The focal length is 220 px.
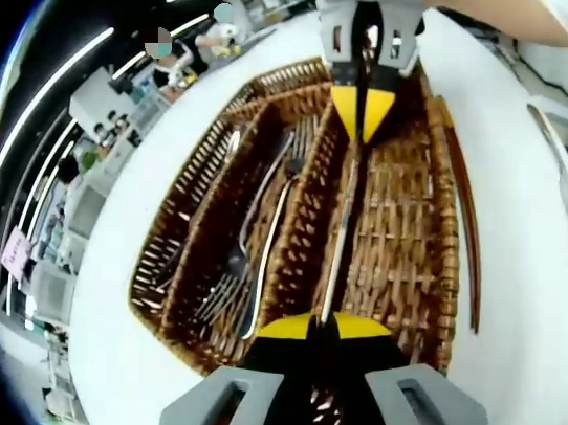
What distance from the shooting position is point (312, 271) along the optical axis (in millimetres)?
151

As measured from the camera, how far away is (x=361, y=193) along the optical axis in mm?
166

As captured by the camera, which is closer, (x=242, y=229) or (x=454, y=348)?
(x=454, y=348)

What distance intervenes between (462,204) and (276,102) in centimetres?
21.9

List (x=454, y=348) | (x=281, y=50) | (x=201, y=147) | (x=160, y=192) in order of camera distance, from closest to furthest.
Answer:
(x=454, y=348), (x=201, y=147), (x=160, y=192), (x=281, y=50)

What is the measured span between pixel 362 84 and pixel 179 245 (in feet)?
0.808

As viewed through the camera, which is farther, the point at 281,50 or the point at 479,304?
the point at 281,50

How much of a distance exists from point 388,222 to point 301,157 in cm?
11.0

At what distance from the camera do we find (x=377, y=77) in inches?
5.38

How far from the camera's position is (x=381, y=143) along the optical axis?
0.180m

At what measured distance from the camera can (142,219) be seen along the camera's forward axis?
0.370 meters

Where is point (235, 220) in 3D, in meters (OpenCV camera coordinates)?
(-0.047, 0.007, 0.211)

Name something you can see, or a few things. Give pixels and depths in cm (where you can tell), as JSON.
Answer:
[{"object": "knife", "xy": [340, 238], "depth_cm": 14.2}, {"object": "wicker tray", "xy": [417, 236]}, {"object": "bench", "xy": [511, 309]}]

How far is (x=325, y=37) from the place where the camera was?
5.19 inches

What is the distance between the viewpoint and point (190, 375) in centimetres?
16.2

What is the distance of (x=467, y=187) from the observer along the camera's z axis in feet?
0.450

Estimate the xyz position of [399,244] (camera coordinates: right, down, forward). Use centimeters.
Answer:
(7.6, 2.1, 13.2)

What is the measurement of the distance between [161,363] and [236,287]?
14.9 cm
